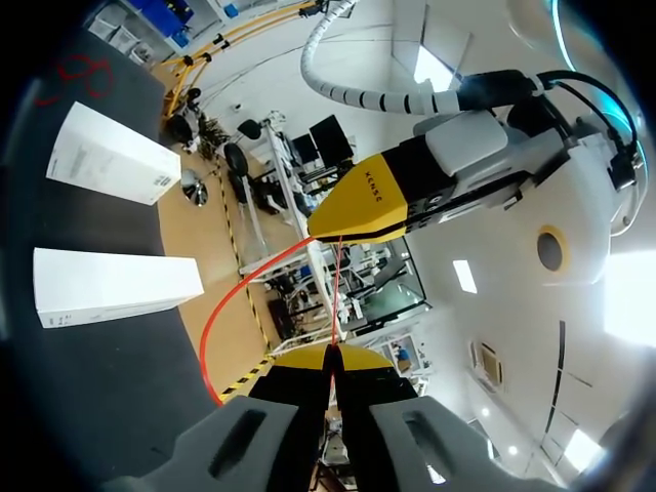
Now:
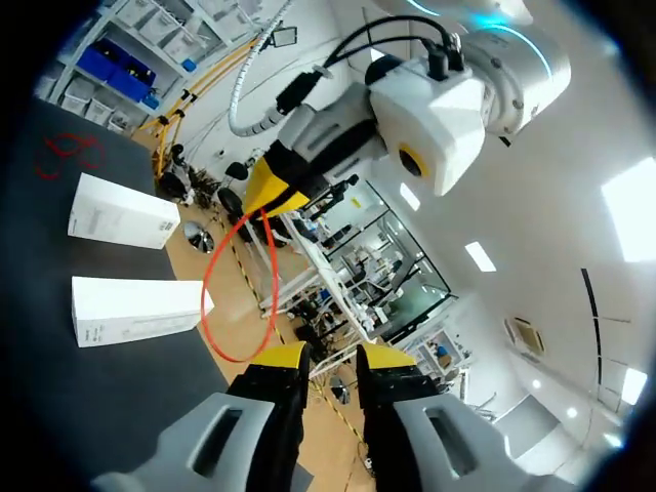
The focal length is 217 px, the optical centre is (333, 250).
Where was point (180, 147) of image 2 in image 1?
[198, 91]
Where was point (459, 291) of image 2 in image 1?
[435, 301]
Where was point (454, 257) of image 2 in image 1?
[439, 268]
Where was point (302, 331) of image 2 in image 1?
[275, 305]
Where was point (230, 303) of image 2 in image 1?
[210, 264]
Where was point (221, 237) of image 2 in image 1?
[217, 192]
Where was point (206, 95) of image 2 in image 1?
[239, 45]
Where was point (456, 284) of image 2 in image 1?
[433, 294]
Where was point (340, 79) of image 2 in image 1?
[377, 66]
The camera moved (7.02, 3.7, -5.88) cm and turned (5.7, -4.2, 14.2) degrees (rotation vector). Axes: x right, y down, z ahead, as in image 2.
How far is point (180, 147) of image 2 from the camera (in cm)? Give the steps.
Same point in image 1: (198, 91)
Lens distortion: too large to triangulate
Estimated depth ≈ 155.6 cm
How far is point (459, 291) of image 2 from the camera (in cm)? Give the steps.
Same point in image 1: (435, 301)
Lens distortion: too large to triangulate
Estimated depth ≈ 482.2 cm
